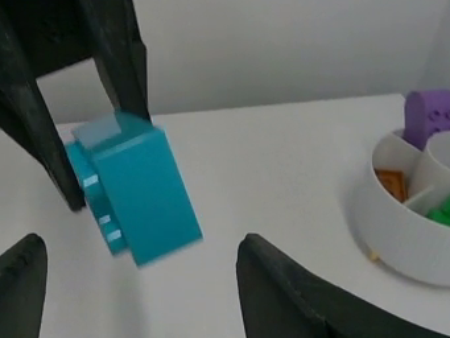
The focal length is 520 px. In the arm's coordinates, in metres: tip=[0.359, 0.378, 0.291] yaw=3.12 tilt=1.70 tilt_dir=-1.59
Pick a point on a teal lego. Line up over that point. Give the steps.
Teal lego: pixel (120, 155)
Where the gripper would land: (142, 249)
Error right in the picture ≈ -0.004 m
Error up in the picture ≈ 0.000 m
Picture right, in the arm's axes = (cos(yaw), sin(yaw)) = (cos(3.12), sin(3.12)) = (-1.000, 0.022)
Picture up, in the arm's axes = (-sin(yaw), cos(yaw)) = (-0.022, -1.000)
Move = error right × picture right + error up × picture up = -0.004 × (-1.000, 0.022) + 0.000 × (-0.022, -1.000) = (0.004, 0.000) m
Goal = tip + move = (0.359, 0.378) + (0.004, 0.000) = (0.363, 0.378) m
Length of the move = √(0.004² + 0.000²) = 0.004 m
Already lined up (within 0.02 m)? 0.004 < 0.02, so yes
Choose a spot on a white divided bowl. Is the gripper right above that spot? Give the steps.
White divided bowl: pixel (428, 251)
Where the gripper would land: (142, 249)
Error right in the picture ≈ 0.240 m
Error up in the picture ≈ 0.193 m
Picture right, in the arm's axes = (cos(yaw), sin(yaw)) = (cos(3.12), sin(3.12)) = (-1.000, 0.022)
Picture up, in the arm's axes = (-sin(yaw), cos(yaw)) = (-0.022, -1.000)
Move = error right × picture right + error up × picture up = 0.240 × (-1.000, 0.022) + 0.193 × (-0.022, -1.000) = (-0.244, -0.188) m
Goal = tip + move = (0.359, 0.378) + (-0.244, -0.188) = (0.115, 0.190) m
Length of the move = √((-0.244)² + (-0.188)²) = 0.308 m
Lined up (within 0.02 m)? 0.308 ≥ 0.02, so no
